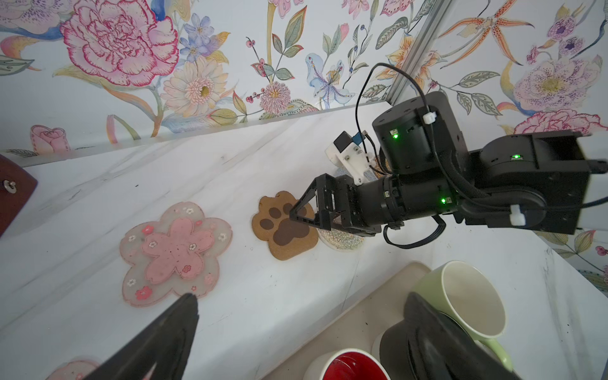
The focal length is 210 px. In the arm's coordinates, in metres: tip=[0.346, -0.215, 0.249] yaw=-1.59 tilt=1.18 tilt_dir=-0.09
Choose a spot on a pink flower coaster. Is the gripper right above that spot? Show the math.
Pink flower coaster: pixel (172, 250)
Going straight down, the gripper lands at: (264, 356)
Error right in the picture ≈ -0.152 m
Error up in the picture ≈ 0.119 m
Picture right, in the arm's axes = (cos(yaw), sin(yaw)) = (cos(-1.59), sin(-1.59)) = (-0.019, -1.000)
Picture up, in the arm's axes = (-sin(yaw), cos(yaw)) = (1.000, -0.019)
Move = error right × picture right + error up × picture up = -0.152 × (-0.019, -1.000) + 0.119 × (1.000, -0.019) = (0.122, 0.150) m
New position = tip + move = (0.346, -0.215) + (0.122, 0.150) = (0.468, -0.065) m
Distance to move = √(0.122² + 0.150²) = 0.193 m
Lined up (within 0.02 m)? 0.193 ≥ 0.02, so no
